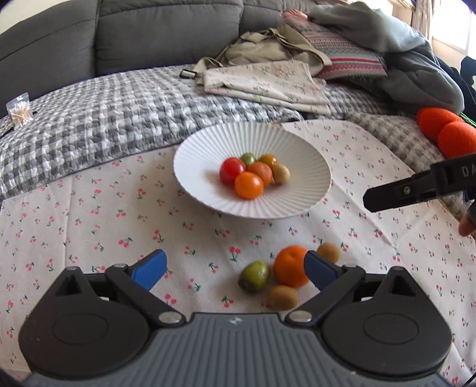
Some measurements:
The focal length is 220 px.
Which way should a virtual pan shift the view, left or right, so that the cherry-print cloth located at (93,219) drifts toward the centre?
left
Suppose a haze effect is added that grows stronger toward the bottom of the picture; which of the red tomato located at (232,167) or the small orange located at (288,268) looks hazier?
the small orange
